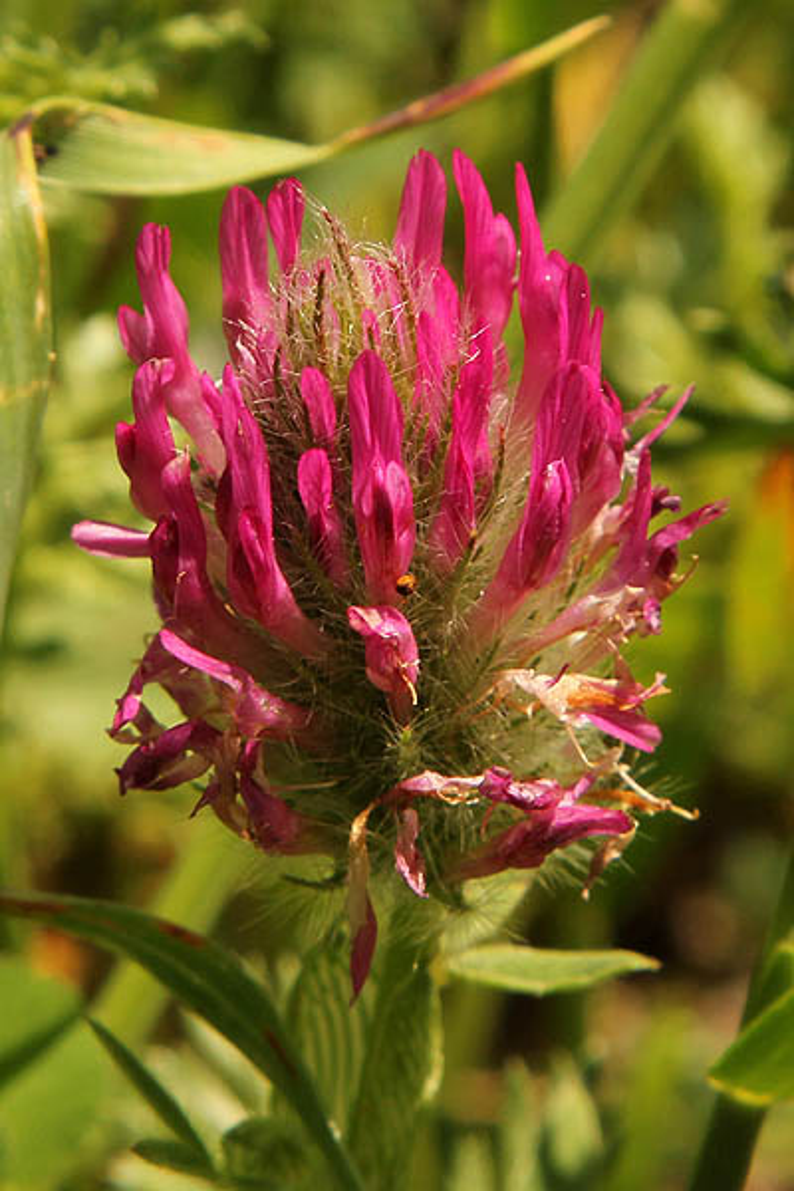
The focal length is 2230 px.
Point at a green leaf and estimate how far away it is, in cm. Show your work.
Position in the image: (225, 153)
Edge pixels: (42, 169), (606, 22)
Apparent size = sqrt((606 - 42)^2 + (169 - 22)^2) = 583 px
Real size: about 2.6 cm
Depth = focal length * real size / apparent size = 2230 * 2.6 / 583 = 9.9 cm
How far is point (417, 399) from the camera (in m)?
0.085
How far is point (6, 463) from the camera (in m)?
0.081
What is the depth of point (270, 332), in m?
0.086
